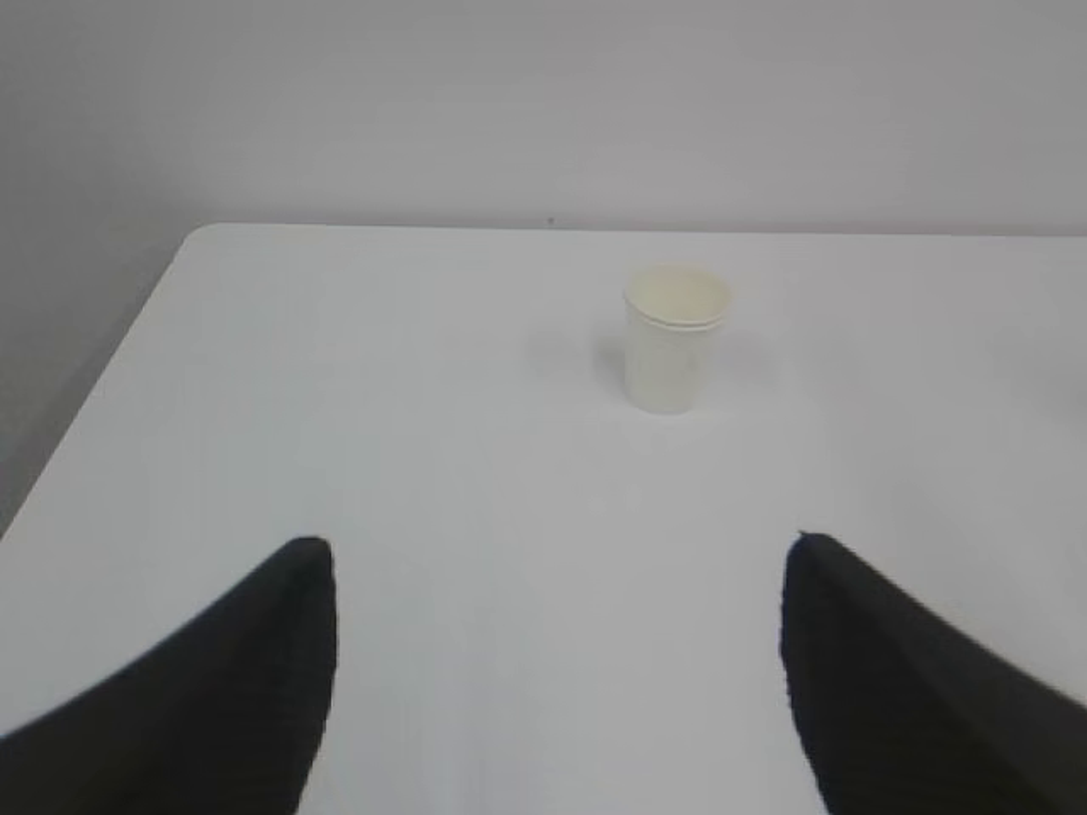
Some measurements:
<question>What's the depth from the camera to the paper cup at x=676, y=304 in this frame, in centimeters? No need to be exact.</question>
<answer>57 centimeters from the camera.</answer>
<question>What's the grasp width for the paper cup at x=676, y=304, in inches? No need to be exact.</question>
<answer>Something like 2 inches.</answer>
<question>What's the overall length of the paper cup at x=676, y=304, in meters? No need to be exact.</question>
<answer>It measures roughly 0.10 meters.</answer>
